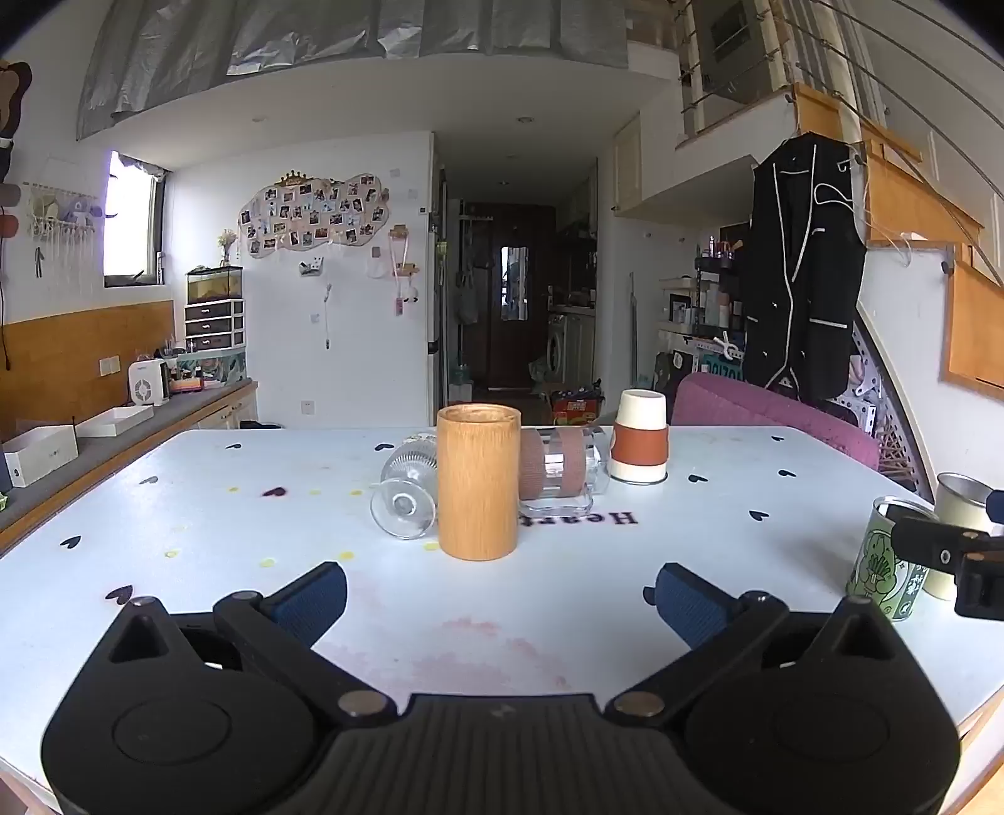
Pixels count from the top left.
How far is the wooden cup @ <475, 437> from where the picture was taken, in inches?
Approximately 13.9 inches
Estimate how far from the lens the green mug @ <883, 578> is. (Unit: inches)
Approximately 10.6 inches
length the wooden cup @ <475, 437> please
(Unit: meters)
Approximately 0.131 meters
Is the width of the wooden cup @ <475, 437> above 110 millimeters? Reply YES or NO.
NO
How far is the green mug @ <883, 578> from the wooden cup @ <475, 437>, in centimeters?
Approximately 35.0 centimeters
